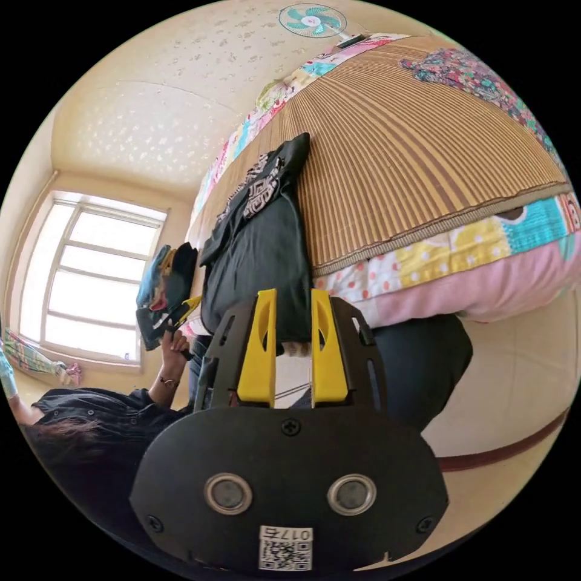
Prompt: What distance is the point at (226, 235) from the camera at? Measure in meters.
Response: 0.492

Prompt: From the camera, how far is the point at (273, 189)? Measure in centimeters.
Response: 32.6

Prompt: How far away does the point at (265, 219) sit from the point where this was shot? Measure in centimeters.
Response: 34.3

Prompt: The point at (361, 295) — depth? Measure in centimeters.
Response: 19.7

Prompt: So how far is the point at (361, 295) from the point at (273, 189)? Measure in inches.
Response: 11.5

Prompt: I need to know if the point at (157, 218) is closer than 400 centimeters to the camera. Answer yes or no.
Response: Yes

